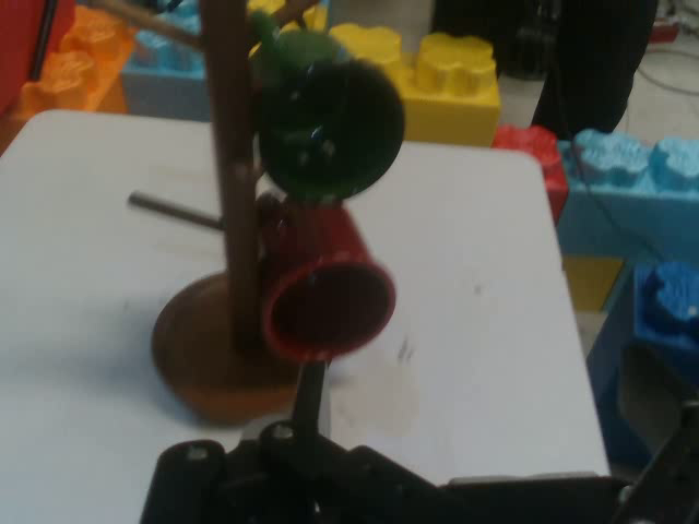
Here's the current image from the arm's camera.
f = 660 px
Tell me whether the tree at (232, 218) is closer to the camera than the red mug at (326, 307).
Yes.
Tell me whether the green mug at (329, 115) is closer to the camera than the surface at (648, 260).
Yes.
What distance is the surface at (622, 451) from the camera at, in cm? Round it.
108
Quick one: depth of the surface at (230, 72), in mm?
359
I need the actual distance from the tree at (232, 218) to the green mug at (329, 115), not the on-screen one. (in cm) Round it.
9
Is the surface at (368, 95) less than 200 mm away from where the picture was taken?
No.
